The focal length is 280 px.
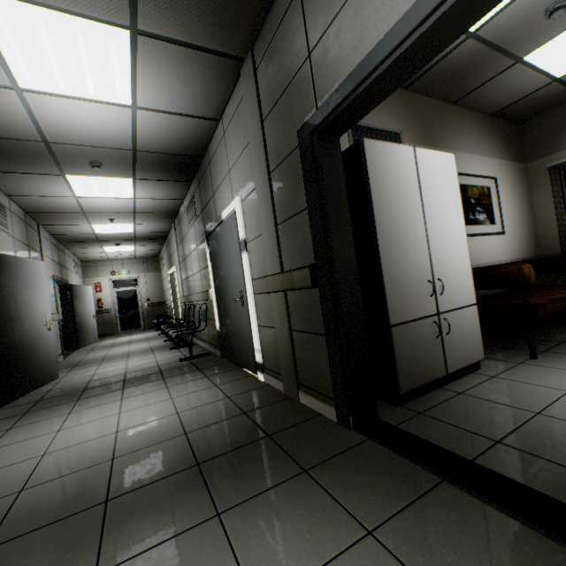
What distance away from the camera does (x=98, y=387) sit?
4000 millimetres

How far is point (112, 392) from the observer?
369 cm

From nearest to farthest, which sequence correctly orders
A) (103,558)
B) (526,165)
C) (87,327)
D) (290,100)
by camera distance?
(103,558) < (290,100) < (526,165) < (87,327)

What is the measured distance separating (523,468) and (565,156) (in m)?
5.37

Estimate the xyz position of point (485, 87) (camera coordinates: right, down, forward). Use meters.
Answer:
(2.65, -2.57, 3.71)

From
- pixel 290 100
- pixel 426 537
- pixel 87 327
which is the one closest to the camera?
pixel 426 537

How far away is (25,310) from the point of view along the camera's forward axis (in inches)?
167

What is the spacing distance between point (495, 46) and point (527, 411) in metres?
3.65

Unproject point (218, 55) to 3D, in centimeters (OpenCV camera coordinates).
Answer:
(-61, -215, 267)

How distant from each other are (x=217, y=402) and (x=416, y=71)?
298cm

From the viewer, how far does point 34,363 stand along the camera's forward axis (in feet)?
14.1

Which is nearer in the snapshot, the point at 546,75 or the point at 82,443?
the point at 82,443

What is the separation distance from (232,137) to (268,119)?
99 centimetres

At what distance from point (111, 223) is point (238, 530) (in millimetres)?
7801

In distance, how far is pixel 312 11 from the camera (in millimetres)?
1858

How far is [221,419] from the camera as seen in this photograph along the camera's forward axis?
7.94 feet

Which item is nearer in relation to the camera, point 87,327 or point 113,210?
point 113,210

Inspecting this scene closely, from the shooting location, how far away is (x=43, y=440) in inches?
97.7

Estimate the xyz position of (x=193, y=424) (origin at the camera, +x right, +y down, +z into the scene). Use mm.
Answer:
(-759, 1200, 2393)

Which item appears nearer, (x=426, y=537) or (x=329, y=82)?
(x=426, y=537)

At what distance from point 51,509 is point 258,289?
216cm

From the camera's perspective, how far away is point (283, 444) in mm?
1905

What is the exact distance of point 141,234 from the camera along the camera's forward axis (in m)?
8.84
